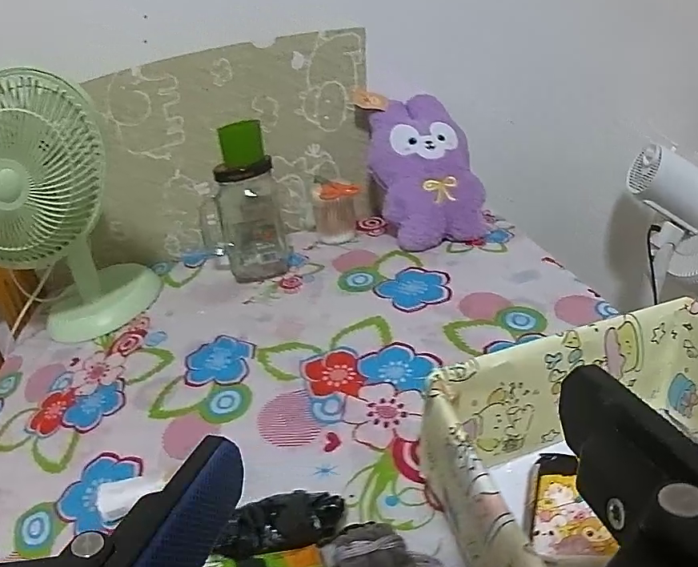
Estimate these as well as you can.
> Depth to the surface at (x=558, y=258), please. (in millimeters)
848 millimeters.
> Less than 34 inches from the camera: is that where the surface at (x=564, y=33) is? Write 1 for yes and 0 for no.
1
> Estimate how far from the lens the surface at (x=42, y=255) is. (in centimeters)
Estimated at 47.1 centimeters.
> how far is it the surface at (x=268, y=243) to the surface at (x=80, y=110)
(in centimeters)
Looks like 27.0 centimeters.
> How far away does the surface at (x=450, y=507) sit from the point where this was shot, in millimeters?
It's 243 millimeters away.
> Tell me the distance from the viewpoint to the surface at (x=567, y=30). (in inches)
It's roughly 26.0 inches from the lens.
